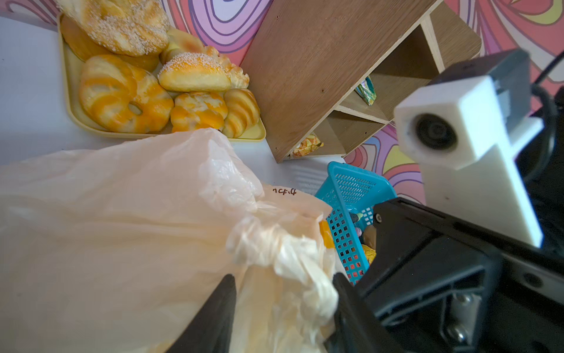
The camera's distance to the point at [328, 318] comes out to 0.079 meters.
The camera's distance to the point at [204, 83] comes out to 0.321 meters.
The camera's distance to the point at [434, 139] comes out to 0.094 meters.
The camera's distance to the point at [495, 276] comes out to 0.094 meters.
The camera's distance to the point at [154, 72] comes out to 0.326 meters.
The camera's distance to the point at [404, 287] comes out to 0.094 meters.
